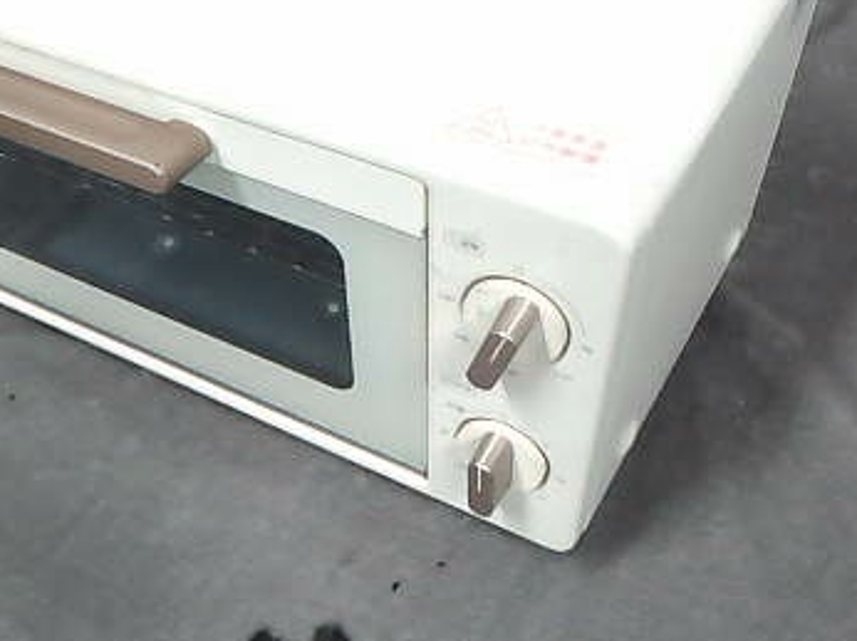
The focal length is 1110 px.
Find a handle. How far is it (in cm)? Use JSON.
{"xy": [142, 152], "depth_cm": 36.8}
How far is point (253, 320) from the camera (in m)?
0.458
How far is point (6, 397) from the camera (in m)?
0.558
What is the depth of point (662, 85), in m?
0.344
